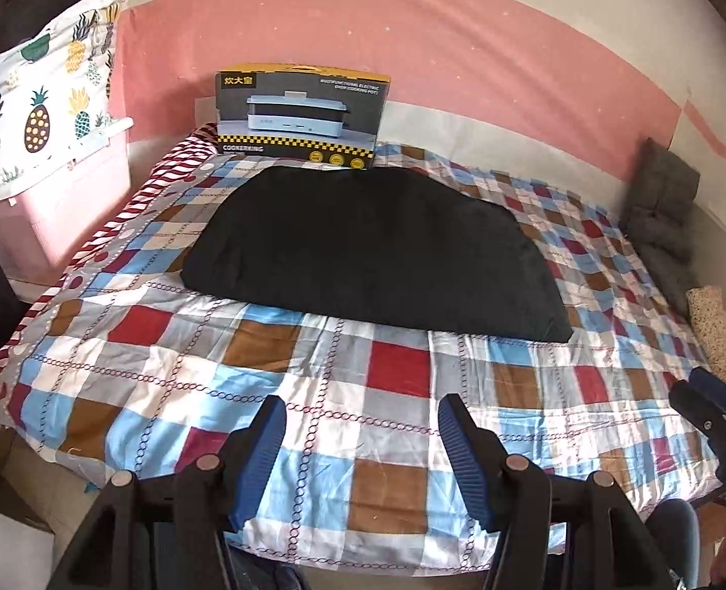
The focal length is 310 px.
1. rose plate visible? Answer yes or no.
no
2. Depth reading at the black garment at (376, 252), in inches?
14.7 inches
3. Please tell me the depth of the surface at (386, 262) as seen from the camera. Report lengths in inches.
14.5 inches
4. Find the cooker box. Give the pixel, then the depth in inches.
(301, 116), 26.0 inches
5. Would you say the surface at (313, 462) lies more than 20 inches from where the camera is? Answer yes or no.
no
